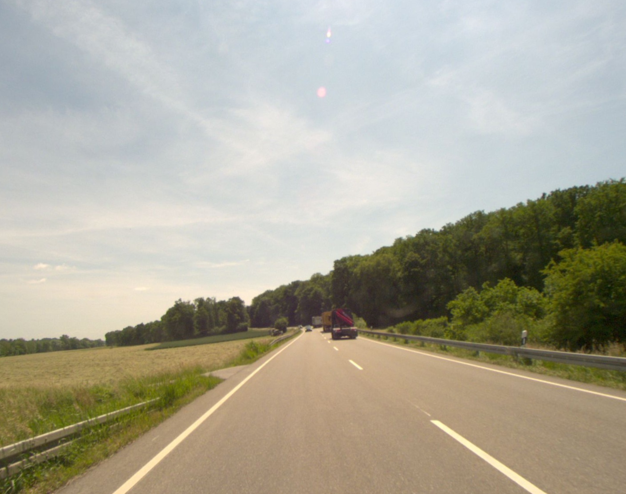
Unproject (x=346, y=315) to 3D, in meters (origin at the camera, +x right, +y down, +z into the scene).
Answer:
(3.62, 7.84, 45.21)

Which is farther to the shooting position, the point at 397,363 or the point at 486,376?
the point at 397,363

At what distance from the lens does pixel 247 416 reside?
23.8 feet

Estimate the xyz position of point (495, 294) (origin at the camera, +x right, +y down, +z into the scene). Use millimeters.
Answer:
(16319, 4489, 37174)

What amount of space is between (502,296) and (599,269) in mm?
17585

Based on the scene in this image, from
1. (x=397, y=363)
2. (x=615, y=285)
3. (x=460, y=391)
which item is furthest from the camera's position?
(x=615, y=285)

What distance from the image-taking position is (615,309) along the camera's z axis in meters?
21.1

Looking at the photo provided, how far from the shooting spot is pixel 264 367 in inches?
659

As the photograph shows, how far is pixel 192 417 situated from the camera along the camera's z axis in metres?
7.26

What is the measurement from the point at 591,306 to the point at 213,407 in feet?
61.6

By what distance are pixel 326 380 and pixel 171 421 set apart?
6.03 m

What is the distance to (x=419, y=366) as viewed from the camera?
15258 millimetres

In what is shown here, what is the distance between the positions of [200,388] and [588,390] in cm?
934

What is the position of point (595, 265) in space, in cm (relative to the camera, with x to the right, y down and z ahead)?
(1411, 107, 2134)

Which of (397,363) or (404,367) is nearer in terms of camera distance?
(404,367)

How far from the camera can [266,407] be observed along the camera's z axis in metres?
8.10

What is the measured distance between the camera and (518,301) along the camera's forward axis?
37.0 m

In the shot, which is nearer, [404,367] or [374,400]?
[374,400]

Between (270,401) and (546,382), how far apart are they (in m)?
7.39

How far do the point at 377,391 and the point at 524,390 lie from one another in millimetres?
3415

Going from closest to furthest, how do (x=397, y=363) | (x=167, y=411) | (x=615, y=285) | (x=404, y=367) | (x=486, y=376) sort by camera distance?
1. (x=167, y=411)
2. (x=486, y=376)
3. (x=404, y=367)
4. (x=397, y=363)
5. (x=615, y=285)

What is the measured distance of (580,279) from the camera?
67.1 ft

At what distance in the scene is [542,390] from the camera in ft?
30.4
